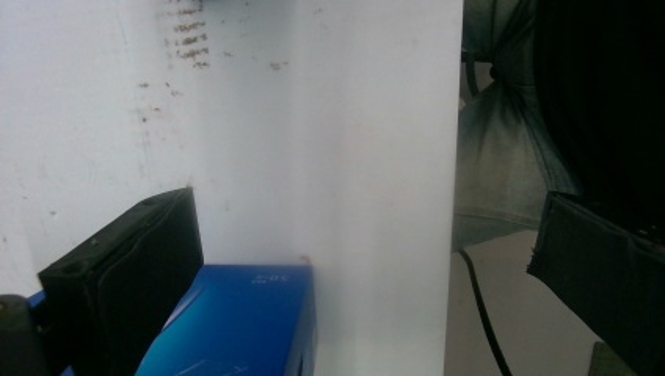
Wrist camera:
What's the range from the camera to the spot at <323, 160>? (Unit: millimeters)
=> approx. 322 mm
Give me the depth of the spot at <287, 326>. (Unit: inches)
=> approx. 10.1 in
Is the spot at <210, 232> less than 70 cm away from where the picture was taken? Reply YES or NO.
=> YES
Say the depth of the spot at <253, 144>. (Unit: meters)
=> approx. 0.322 m
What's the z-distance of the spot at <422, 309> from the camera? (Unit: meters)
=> approx. 0.354 m
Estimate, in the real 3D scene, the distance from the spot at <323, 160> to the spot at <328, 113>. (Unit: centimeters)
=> approx. 4.4 cm
